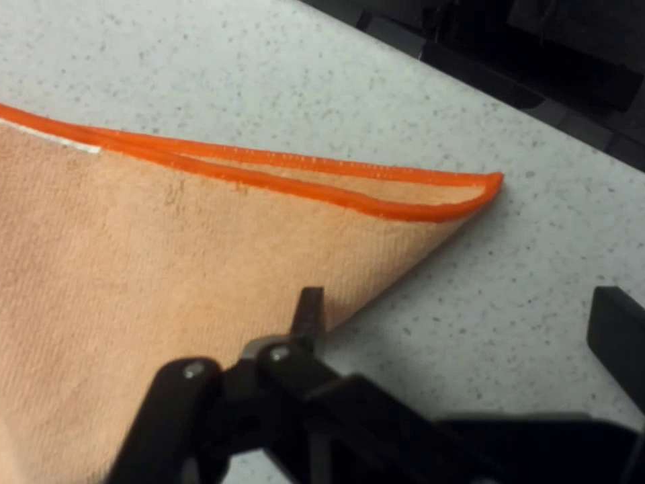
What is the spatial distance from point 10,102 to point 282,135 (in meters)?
0.120

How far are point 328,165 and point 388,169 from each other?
2.3 cm

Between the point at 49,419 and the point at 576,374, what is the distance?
7.96 inches

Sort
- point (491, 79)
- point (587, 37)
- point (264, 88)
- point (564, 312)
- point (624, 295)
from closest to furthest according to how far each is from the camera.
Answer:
point (624, 295), point (564, 312), point (264, 88), point (491, 79), point (587, 37)

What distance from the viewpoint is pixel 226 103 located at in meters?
0.196

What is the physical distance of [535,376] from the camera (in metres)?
0.173

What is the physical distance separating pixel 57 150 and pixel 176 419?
0.150m

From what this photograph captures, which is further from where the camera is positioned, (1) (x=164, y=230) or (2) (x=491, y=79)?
(2) (x=491, y=79)

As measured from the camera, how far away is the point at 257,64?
192 mm

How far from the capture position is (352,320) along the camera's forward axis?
0.188m

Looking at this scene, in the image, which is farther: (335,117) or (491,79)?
(491,79)

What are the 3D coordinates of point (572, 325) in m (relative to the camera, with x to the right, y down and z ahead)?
(0.089, 0.030, 0.169)

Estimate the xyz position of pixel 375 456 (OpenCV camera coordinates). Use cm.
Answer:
(0.9, 3.5, 8.0)

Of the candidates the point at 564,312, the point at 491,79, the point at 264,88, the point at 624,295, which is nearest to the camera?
the point at 624,295

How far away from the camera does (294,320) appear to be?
0.436 ft

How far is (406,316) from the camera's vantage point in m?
0.183

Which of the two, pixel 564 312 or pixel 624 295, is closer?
pixel 624 295

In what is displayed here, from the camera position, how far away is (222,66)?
195 millimetres

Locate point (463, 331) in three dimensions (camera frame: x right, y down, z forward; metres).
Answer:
(0.052, 0.033, 0.178)

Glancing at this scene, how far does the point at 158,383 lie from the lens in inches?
4.21

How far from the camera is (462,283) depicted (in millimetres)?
178

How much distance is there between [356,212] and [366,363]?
2.46 inches

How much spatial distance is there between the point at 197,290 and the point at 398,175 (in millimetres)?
88
